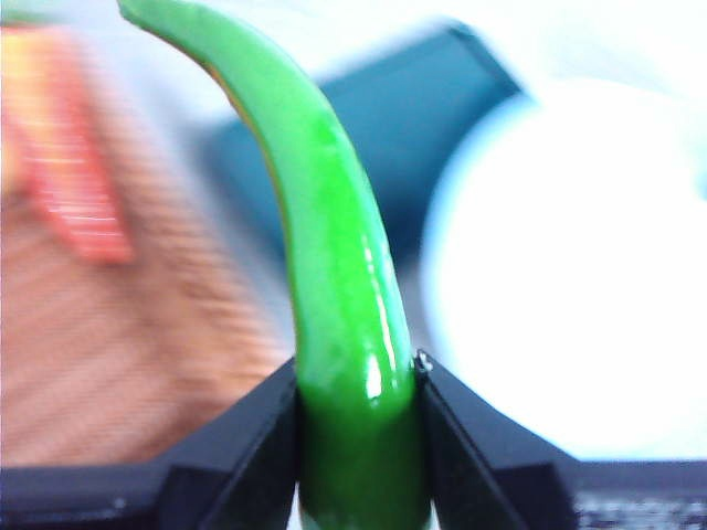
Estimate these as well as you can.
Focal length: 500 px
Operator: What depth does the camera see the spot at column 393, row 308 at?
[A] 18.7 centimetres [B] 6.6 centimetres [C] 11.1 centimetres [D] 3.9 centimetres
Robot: [C] 11.1 centimetres
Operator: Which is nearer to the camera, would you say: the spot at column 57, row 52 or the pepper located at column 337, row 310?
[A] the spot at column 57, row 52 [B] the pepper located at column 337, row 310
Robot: [B] the pepper located at column 337, row 310
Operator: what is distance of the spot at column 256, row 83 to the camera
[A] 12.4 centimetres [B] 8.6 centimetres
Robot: [A] 12.4 centimetres
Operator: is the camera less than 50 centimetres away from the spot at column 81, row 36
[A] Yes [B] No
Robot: [A] Yes
